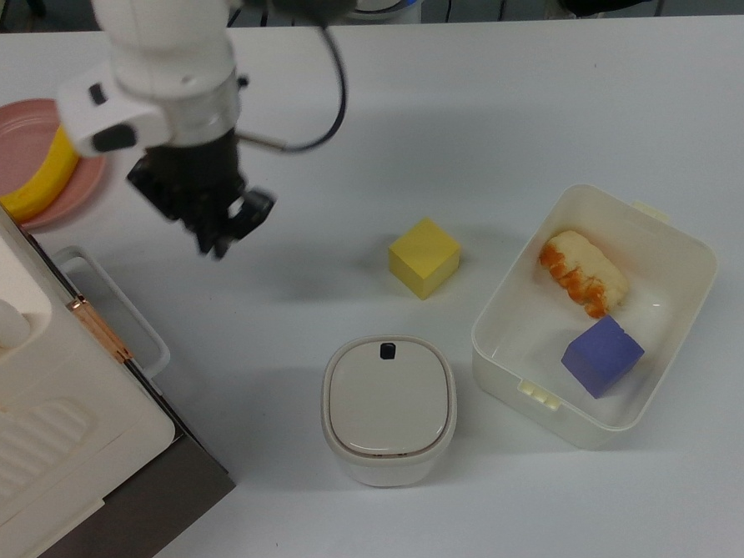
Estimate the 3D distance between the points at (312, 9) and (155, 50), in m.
0.120
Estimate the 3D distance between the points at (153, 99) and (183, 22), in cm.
6.9
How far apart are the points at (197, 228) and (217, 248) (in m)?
0.026
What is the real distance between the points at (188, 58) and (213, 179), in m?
0.124
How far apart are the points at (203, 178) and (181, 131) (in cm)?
6.0
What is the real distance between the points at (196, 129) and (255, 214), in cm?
11.3
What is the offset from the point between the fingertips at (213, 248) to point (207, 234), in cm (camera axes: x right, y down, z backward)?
-0.3, -1.3, 1.3
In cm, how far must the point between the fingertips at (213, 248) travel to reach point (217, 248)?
2.4
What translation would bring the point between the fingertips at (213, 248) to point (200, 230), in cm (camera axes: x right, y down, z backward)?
-0.4, -1.5, 3.1
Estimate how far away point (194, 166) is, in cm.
58.1
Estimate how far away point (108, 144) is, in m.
0.532
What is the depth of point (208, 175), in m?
0.595
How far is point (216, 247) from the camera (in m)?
0.706
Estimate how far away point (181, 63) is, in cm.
49.8
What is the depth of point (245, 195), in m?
0.641
